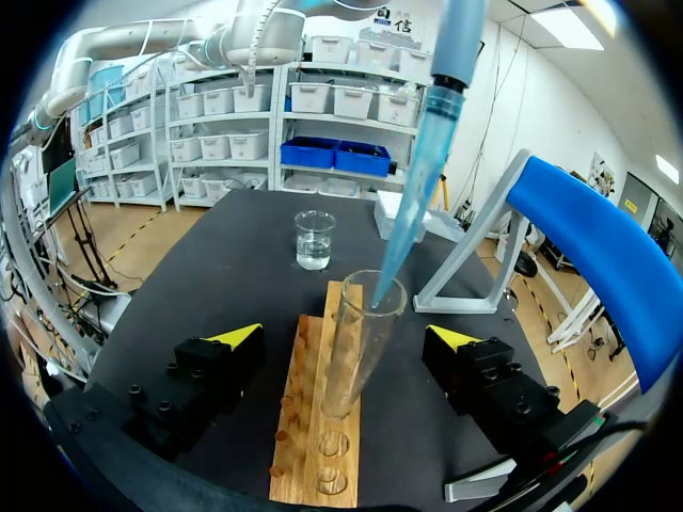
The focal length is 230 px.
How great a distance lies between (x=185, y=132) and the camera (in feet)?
5.991

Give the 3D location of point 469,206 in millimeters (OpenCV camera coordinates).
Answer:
(1390, -485, 2253)

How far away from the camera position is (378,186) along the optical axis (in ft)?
7.050

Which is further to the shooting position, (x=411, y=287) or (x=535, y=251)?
(x=535, y=251)

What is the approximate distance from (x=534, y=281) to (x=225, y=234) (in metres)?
2.606

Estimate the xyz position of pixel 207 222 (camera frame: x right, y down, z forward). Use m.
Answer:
(-0.327, -0.063, 0.458)

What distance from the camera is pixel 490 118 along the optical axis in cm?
173.6

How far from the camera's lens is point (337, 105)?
4.420ft

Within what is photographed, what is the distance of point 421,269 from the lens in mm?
419

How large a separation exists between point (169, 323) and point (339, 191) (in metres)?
1.886

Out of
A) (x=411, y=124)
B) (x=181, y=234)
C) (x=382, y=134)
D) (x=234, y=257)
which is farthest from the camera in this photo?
(x=382, y=134)

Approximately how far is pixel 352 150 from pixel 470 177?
1.351 m

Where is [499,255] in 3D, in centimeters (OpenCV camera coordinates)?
(155.9, 6.4, 190.1)

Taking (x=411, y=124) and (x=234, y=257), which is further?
(x=411, y=124)

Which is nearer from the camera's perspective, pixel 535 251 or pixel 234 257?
pixel 234 257

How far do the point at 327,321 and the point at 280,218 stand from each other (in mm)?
369

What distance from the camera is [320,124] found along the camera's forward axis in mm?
1955

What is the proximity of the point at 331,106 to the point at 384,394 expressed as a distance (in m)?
1.770

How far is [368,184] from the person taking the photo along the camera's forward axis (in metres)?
2.150

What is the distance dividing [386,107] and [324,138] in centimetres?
82.2

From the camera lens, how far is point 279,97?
1361 millimetres

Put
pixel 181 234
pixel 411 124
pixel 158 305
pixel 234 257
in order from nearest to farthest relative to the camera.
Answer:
1. pixel 158 305
2. pixel 234 257
3. pixel 181 234
4. pixel 411 124

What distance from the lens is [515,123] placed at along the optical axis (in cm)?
172.4
